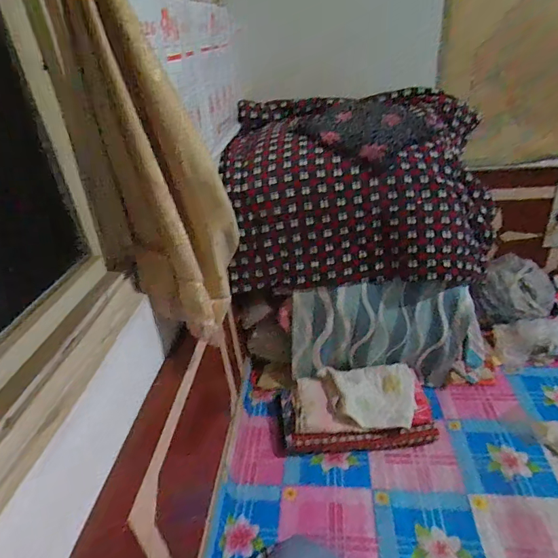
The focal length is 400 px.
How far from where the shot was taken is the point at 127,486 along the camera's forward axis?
643 mm

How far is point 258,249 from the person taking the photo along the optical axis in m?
1.220

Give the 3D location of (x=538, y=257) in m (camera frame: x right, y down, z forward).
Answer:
(1.053, -0.087, 1.623)

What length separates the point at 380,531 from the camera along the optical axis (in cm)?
101.6

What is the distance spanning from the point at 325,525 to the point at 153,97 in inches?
41.30

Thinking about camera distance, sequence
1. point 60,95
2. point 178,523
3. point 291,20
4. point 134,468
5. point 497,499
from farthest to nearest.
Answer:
point 291,20
point 497,499
point 178,523
point 134,468
point 60,95

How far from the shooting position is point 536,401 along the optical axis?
1284 millimetres

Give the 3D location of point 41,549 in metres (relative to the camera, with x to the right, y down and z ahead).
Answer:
(-0.278, 0.317, 0.468)

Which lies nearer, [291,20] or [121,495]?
[121,495]

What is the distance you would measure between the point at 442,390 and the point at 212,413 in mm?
750

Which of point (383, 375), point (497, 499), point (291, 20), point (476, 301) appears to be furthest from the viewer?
point (291, 20)

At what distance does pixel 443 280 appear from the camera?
1.120 meters

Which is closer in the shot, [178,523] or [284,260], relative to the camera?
[178,523]

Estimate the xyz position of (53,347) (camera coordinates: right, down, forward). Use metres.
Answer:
(-0.310, 0.094, 0.552)

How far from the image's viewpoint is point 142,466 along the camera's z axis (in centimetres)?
68.9

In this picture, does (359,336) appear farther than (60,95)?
Yes

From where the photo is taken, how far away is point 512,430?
1.207 m

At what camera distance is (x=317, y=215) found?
1.154 metres

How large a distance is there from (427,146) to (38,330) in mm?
1046

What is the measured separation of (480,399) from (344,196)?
800mm

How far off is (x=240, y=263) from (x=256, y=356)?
354mm

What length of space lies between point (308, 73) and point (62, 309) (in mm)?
1637

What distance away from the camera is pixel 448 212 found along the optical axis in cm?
111.9
